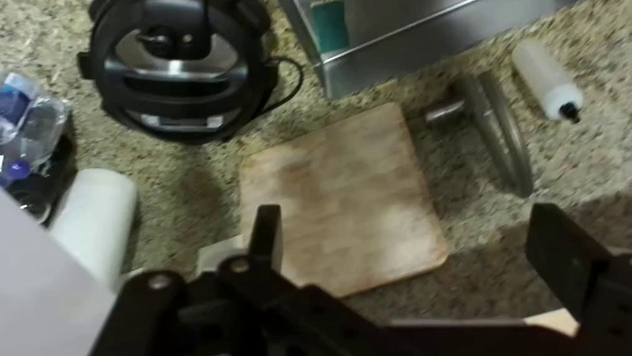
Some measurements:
> Distance of the sink at <393, 58> relative to the paper towel roll at <98, 211>? (Unit: centimetres) A rough figure will do.
71 cm.
> Distance from camera: which is greater, the black pressure cooker at <175, 58> or the paper towel roll at <98, 211>?
The paper towel roll.
> Please report the distance between the lens and the cutting board at <338, 189>. (Unit: centimetres) A rough figure will do.
91 cm.
> Depth of the sink at <393, 58> from the viewer? (Unit: centimetres) A rough figure will do.
98 cm.
